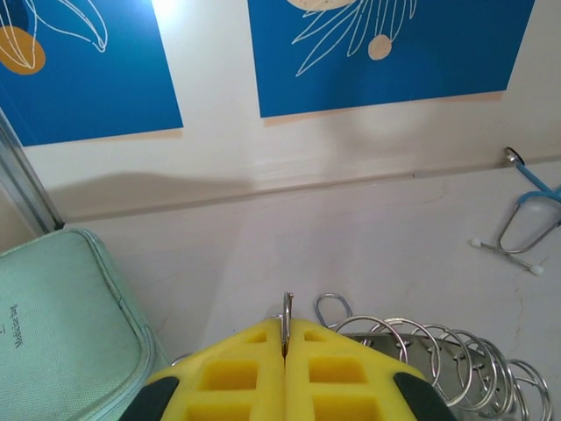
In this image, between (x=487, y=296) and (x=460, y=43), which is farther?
(x=460, y=43)

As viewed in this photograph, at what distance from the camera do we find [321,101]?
1.802 feet

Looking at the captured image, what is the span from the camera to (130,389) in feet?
0.847

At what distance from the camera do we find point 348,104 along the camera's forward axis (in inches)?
21.99

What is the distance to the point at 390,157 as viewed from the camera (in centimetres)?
62.4

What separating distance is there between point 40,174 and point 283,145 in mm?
407

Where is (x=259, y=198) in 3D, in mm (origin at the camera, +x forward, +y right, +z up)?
(598, -37, 19)

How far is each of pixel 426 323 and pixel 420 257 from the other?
10.3 centimetres

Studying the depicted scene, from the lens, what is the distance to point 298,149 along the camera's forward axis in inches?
23.39

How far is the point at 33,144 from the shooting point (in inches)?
21.05

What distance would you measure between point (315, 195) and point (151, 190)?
0.946 ft

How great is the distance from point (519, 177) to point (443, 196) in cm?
15.3

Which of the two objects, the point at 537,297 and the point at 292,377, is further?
the point at 537,297

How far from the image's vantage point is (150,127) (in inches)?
21.33

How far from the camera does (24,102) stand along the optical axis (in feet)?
1.629

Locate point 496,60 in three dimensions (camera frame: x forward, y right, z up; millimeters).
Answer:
(544, 344, 237)

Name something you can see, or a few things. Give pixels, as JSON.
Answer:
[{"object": "keyring", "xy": [286, 309]}]

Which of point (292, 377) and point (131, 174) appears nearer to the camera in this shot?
point (292, 377)
